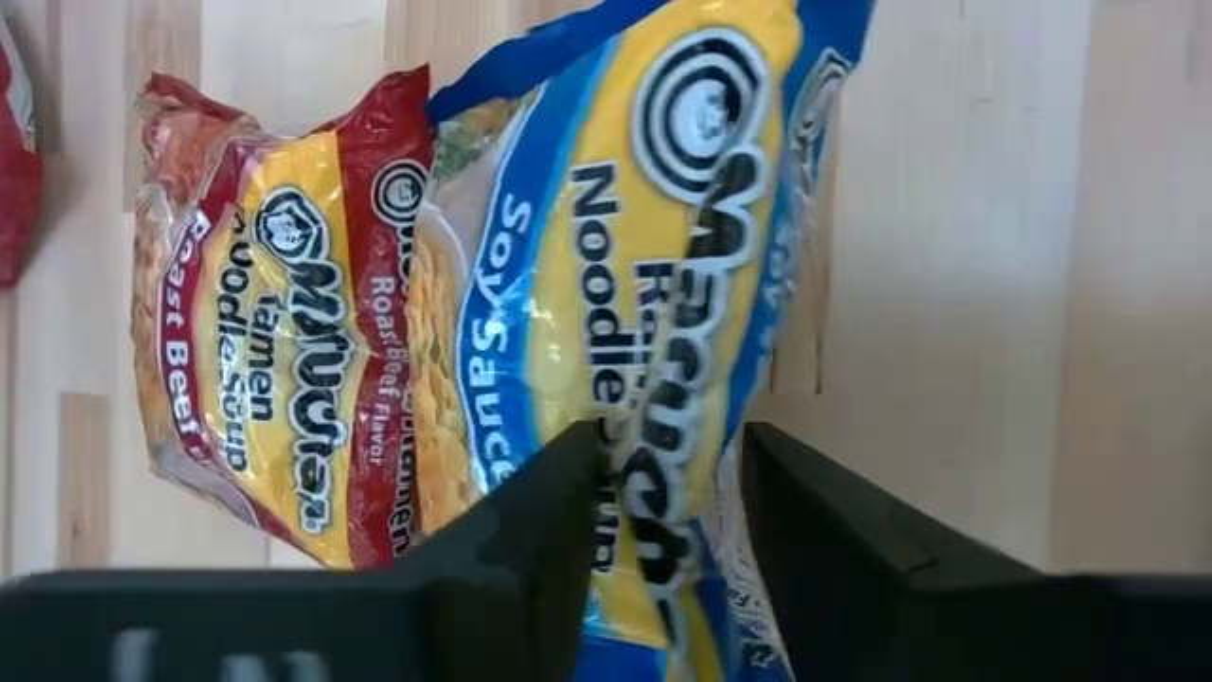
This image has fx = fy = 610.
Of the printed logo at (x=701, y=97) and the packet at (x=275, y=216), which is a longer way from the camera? The packet
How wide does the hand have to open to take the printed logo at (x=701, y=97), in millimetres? ~23 millimeters
